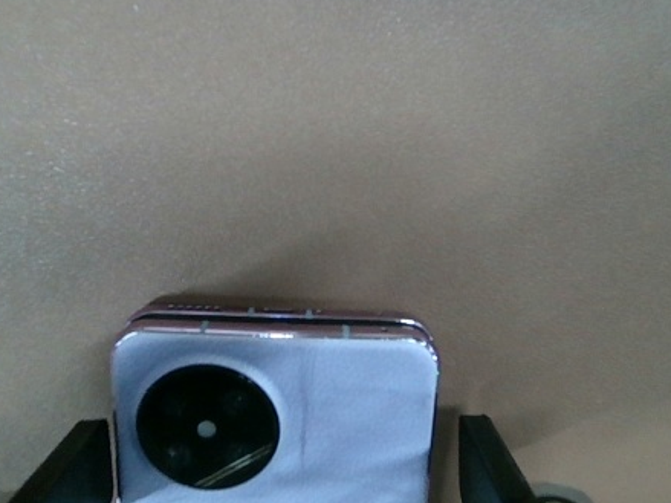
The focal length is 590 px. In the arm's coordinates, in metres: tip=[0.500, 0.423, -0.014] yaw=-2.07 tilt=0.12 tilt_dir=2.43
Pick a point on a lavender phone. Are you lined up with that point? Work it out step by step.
Lavender phone: pixel (292, 430)
Going straight down, the gripper lands at: (285, 427)
Gap right in the image ~ 0.004 m
Gap up in the image ~ 0.019 m
Image right, in the arm's axes = (cos(yaw), sin(yaw)) = (cos(-2.07), sin(-2.07)) = (-0.479, -0.878)
Image up, in the arm's axes = (-sin(yaw), cos(yaw)) = (0.878, -0.479)
Move = gap right * image right + gap up * image up = 0.004 * (-0.479, -0.878) + 0.019 * (0.878, -0.479) = (0.015, -0.013) m
Goal = tip + move = (0.500, 0.423) + (0.015, -0.013) = (0.515, 0.410) m
Length of the move = sqrt(0.015**2 + (-0.013)**2) = 0.01985 m
Lined up (within 0.02 m)? 0.01985 < 0.02, so yes
